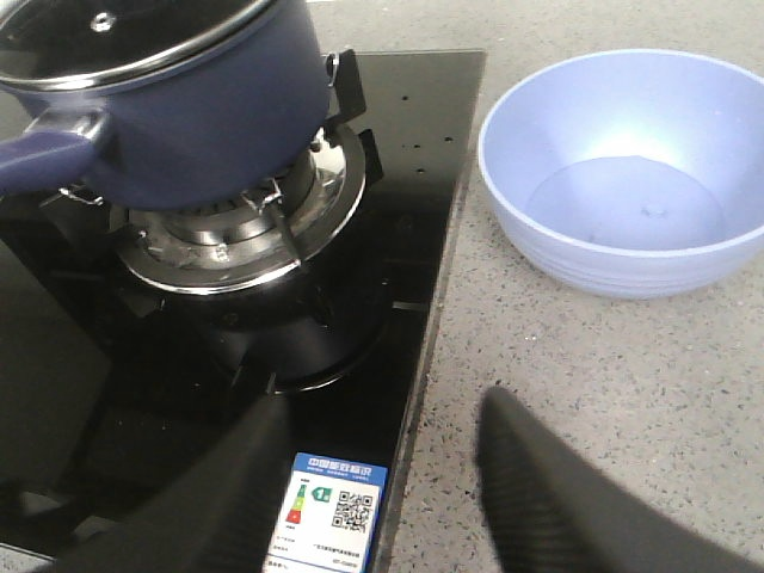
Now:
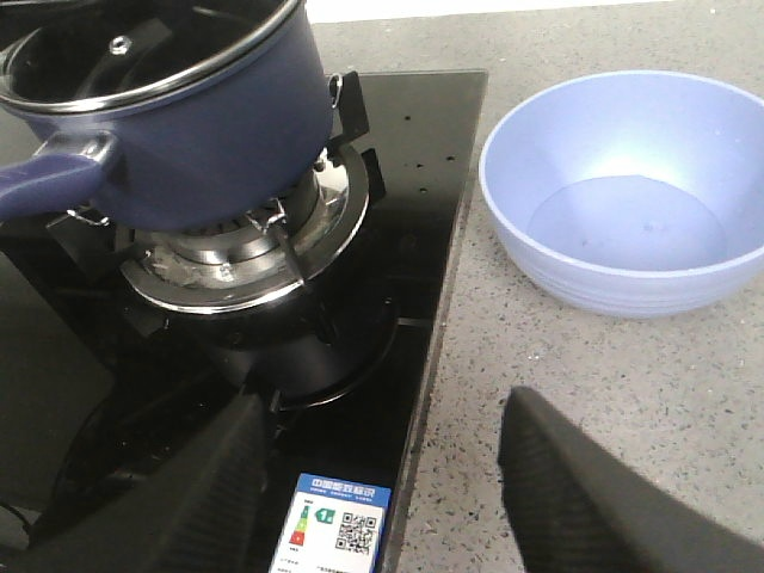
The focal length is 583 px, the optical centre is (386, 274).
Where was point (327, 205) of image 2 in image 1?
[324, 187]
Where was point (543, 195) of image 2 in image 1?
[542, 175]
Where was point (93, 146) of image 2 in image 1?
[85, 123]
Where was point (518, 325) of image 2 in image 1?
[516, 306]
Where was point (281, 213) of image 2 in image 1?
[277, 192]
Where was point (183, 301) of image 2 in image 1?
[179, 282]
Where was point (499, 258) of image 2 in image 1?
[497, 239]
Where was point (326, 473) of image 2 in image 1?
[323, 452]
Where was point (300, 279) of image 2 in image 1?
[296, 260]
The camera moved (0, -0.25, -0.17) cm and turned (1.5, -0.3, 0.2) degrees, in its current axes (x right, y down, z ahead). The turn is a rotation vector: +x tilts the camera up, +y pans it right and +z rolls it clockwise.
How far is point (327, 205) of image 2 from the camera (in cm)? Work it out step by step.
Match in image 1: (324, 187)
Lens distortion: small
Corrected for the turn = (324, 187) rotated by (-1.5, 0.3, -0.2) degrees = (327, 203)
Shift in y = 203 - 205 = -2 px, too small to triangulate
Estimated depth ≈ 39.9 cm
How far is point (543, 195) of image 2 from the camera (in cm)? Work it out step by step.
Match in image 1: (542, 175)
Lens distortion: small
Corrected for the turn = (542, 175) rotated by (-1.5, 0.3, -0.2) degrees = (544, 190)
Shift in y = 190 - 195 = -5 px, too small to triangulate
Estimated depth ≈ 35.2 cm
